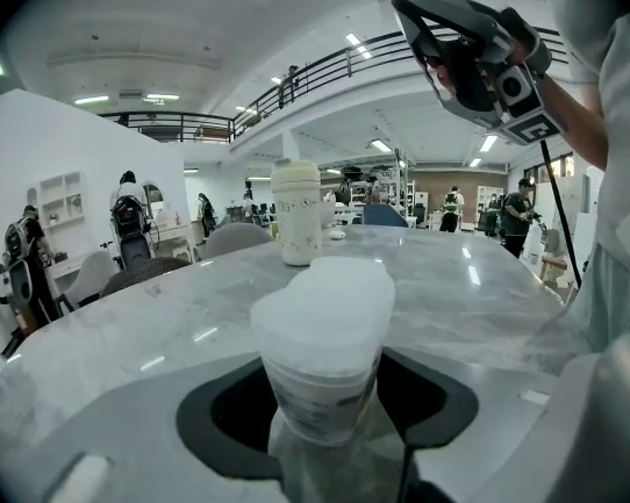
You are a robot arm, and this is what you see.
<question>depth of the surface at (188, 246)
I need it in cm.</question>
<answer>257.7</answer>
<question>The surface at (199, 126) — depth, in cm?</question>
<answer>380.0</answer>
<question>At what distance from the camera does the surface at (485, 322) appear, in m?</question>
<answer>0.135</answer>
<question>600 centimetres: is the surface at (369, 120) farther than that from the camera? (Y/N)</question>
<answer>N</answer>
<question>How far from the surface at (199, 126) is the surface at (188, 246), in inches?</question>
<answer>146.4</answer>
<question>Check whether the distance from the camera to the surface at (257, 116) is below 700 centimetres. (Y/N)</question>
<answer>Y</answer>
